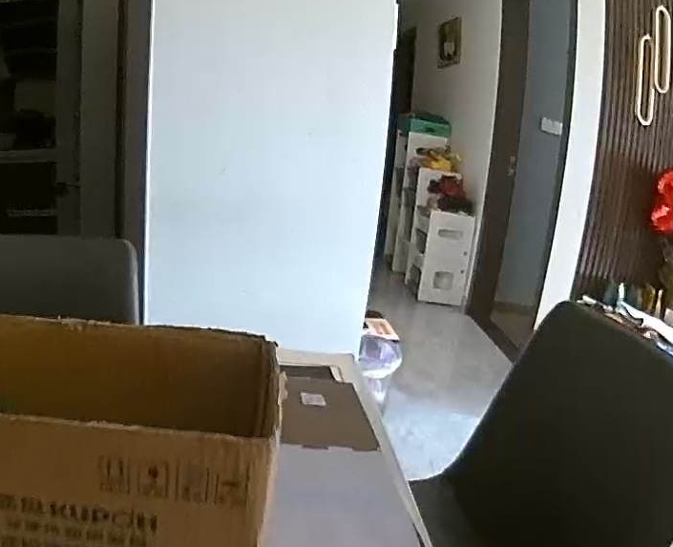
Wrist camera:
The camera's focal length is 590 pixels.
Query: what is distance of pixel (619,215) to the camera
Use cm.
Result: about 244.6 cm
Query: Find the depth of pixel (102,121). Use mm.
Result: about 1530 mm
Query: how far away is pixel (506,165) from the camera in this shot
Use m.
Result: about 3.563 m
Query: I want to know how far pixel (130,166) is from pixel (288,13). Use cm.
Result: about 56.4 cm
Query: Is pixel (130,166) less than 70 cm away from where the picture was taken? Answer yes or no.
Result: no
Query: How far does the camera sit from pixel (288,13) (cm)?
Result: about 138.3 cm
